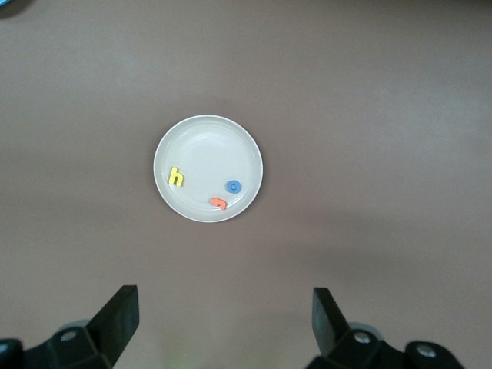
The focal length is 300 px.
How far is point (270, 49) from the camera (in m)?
0.528
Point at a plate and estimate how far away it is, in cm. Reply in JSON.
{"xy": [207, 159], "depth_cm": 55.9}
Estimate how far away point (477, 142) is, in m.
0.562
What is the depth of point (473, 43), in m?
0.530
